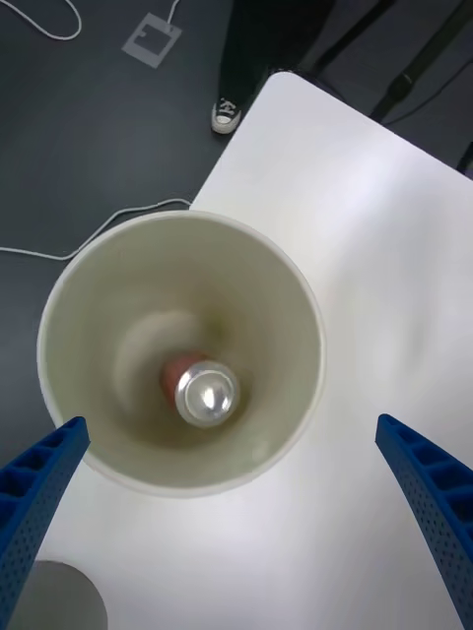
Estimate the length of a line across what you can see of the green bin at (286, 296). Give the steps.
Real size ≈ 20.5 cm
Opposite edges: (79, 256), (283, 447)
Size in pixels = √((283 - 79)² + (447 - 256)²) = 279 px
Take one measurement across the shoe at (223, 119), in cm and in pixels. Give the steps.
Real size ≈ 11.6 cm
Opposite edges: (217, 133), (231, 104)
Size in pixels = √((231 - 217)² + (133 - 104)²) = 32 px
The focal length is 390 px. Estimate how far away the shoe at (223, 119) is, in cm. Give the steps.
Depth = focal length × real size / size in pixels = 390 × 11.6 / 32 = 141.4 cm
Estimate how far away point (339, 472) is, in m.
0.518
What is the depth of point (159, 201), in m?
1.415
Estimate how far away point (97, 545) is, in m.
0.439
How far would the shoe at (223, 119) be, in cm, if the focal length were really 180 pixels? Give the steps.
Depth = focal length × real size / size in pixels = 180 × 11.6 / 32 = 65.2 cm
